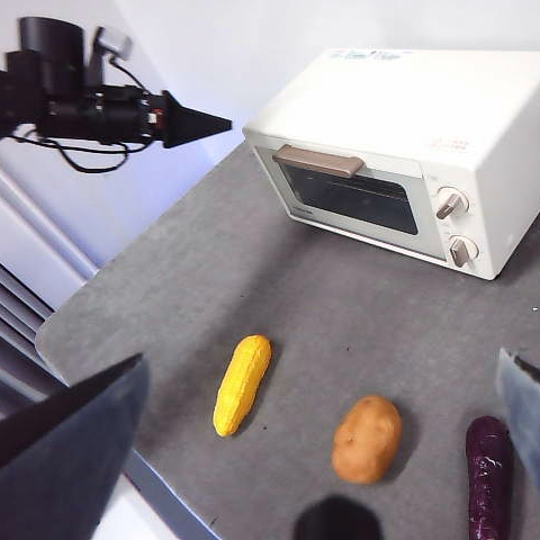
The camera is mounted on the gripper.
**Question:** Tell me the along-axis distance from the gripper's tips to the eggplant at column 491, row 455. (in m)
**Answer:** That'd be 0.264 m.

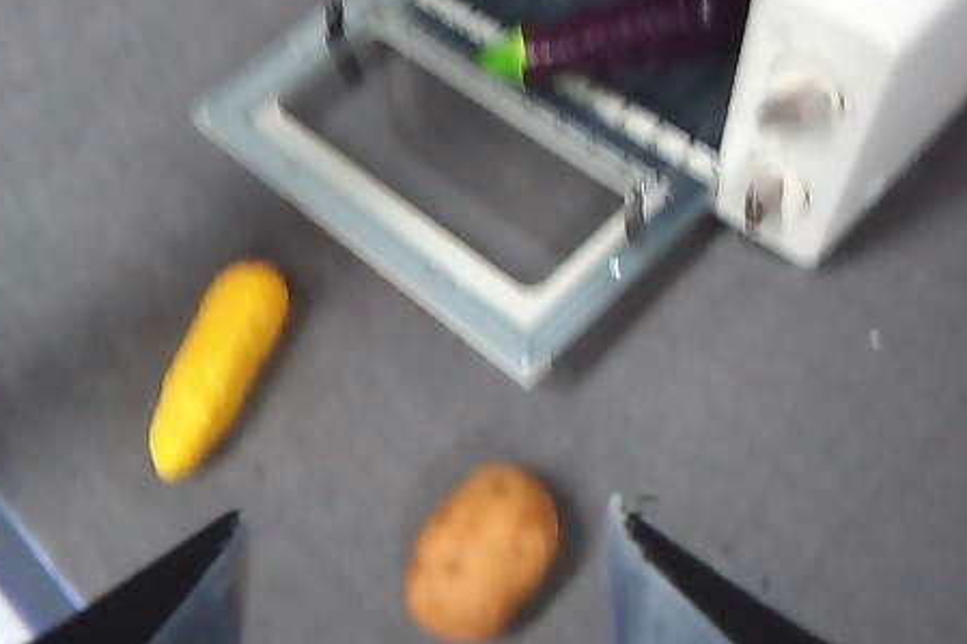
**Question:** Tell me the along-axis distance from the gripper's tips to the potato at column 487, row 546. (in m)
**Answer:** That'd be 0.282 m.

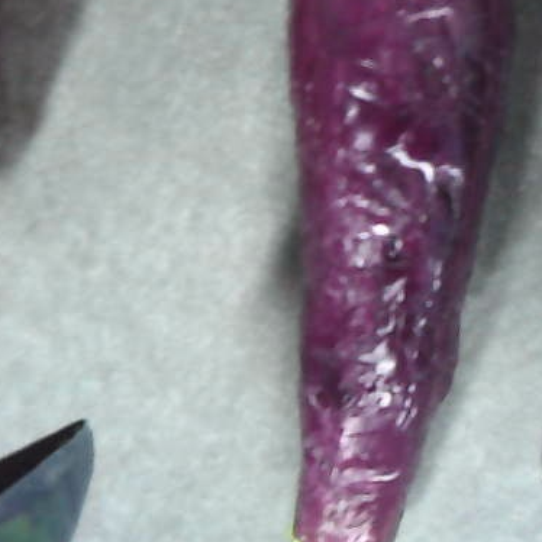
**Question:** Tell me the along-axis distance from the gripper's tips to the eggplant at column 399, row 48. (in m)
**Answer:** That'd be 0.014 m.

